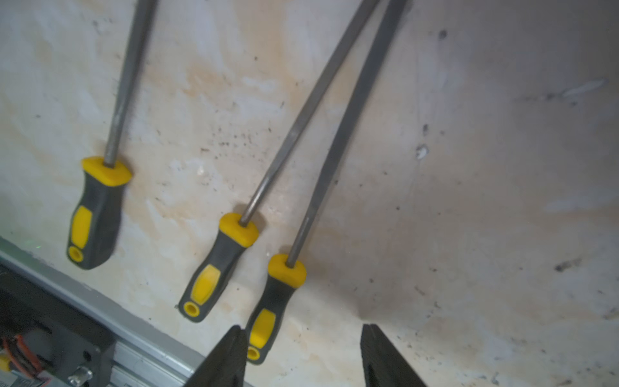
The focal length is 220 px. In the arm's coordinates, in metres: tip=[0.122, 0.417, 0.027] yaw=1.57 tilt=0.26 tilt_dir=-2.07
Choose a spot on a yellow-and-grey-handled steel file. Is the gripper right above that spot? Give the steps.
Yellow-and-grey-handled steel file: at (278, 294)
Going straight down, the gripper lands at: (312, 302)
Gap right in the picture ≈ -0.014 m
Gap up in the picture ≈ 0.010 m
Picture right, in the arm's axes = (cos(yaw), sin(yaw)) = (cos(1.57), sin(1.57)) = (0.001, 1.000)
Picture up, in the arm's axes = (-sin(yaw), cos(yaw)) = (-1.000, 0.001)
Move = gap right * picture right + gap up * picture up = -0.014 * (0.001, 1.000) + 0.010 * (-1.000, 0.001) = (-0.010, -0.014) m
Target = tip + move = (0.122, 0.417) + (-0.010, -0.014) = (0.112, 0.403) m
Length of the move = sqrt((-0.010)^2 + (-0.014)^2) = 0.017 m
Lined up (within 0.02 m)? 0.017 < 0.02, so yes
